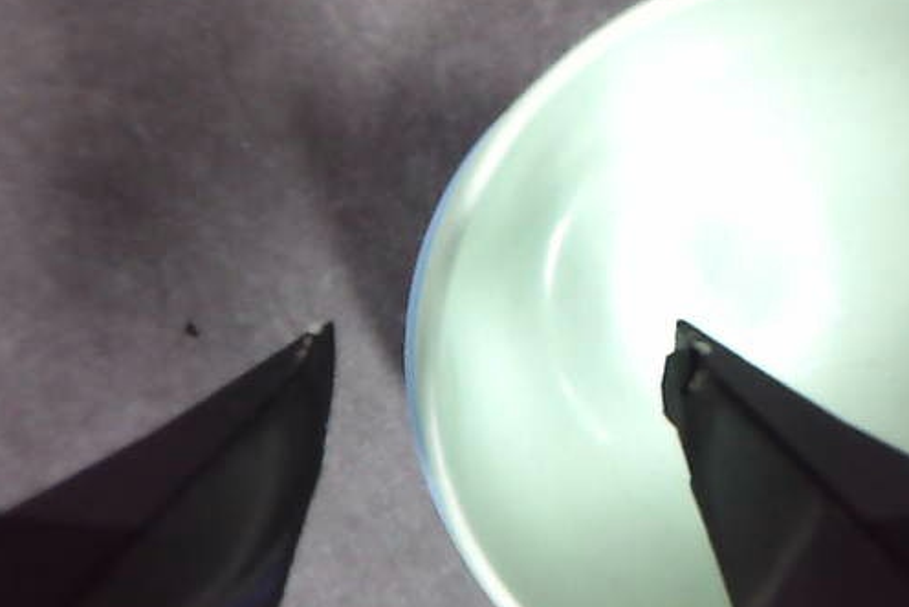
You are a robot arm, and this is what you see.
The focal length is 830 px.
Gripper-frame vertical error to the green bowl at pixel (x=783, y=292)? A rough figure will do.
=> down 37 millimetres
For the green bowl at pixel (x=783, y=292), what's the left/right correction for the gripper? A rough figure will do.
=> right 77 millimetres
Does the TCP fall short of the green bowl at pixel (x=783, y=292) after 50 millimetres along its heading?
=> yes
